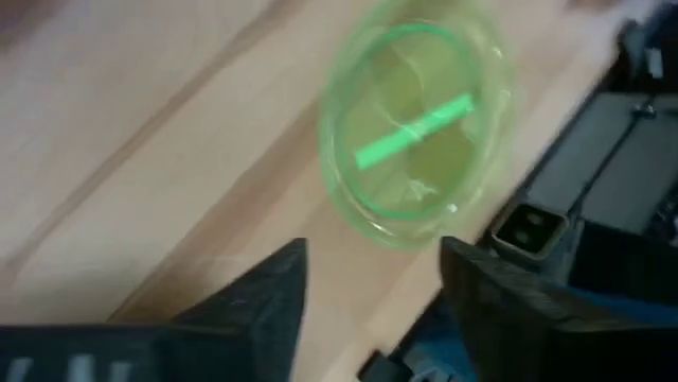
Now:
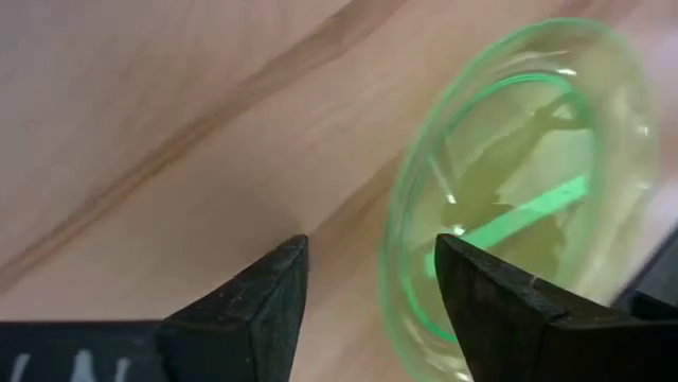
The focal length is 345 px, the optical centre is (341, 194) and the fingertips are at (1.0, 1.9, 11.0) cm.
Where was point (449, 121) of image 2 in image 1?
[352, 67]
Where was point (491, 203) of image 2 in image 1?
[400, 116]
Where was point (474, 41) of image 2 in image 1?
[361, 8]
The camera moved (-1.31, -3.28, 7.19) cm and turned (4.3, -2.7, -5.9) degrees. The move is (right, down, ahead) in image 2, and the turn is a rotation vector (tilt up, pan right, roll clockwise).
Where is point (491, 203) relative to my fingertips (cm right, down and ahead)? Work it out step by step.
Match in image 1: (400, 116)
Lens distortion: small
Without the rotation = (400, 116) rotated by (-4.3, 2.7, 5.9) degrees = (422, 149)
Disparity in x = 422 − 491 = -69 px
Pixels from centre = 422 − 341 = 81 px
Depth = (focal length × move right − pixels from centre × move ahead) ÷ disparity = (345 × (-1.31) − 81 × 7.19) ÷ (-69) = (-451.95 − 582.39) ÷ (-69) = -1034.34 ÷ (-69) = 15.0 cm
Right of the camera = (x − centre x) × depth ÷ focal length = (491 − 341) × 15.0 ÷ 345 = 6.5 cm
Down from the camera = (y − centre y) × depth ÷ focal length = (203 − 194) × 15.0 ÷ 345 = 0.4 cm
Offset = (right, down, depth) − fingertips = (6.5, 0.4, 15.0) − (1.0, 1.9, 11.0) = (5.5, -1.5, 4.0) cm
Between the fingers? no
